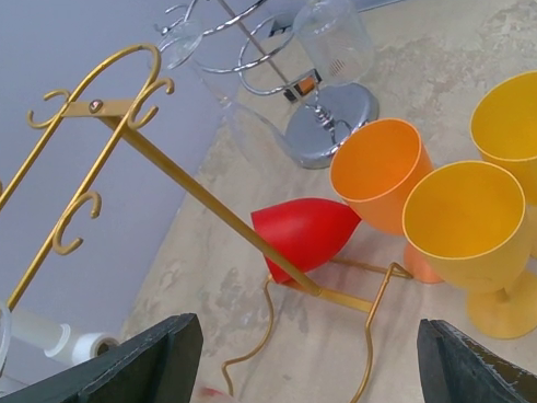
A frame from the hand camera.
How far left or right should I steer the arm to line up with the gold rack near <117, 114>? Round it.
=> 5 in to the left or so.
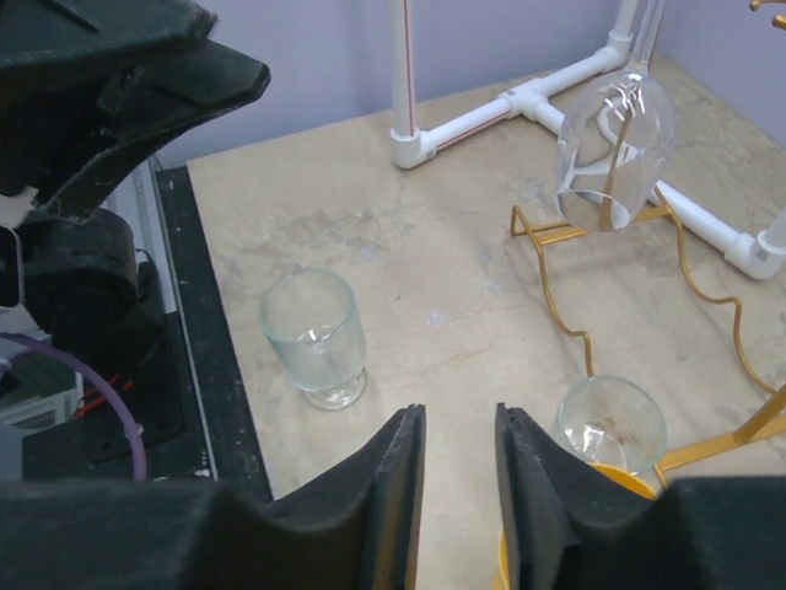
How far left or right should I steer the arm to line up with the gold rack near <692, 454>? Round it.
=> 7 in to the right or so.
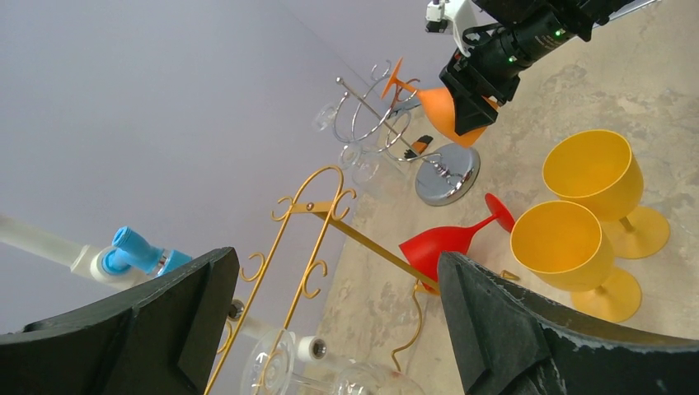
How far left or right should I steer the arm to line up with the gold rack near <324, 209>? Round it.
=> 1 in to the left or so.
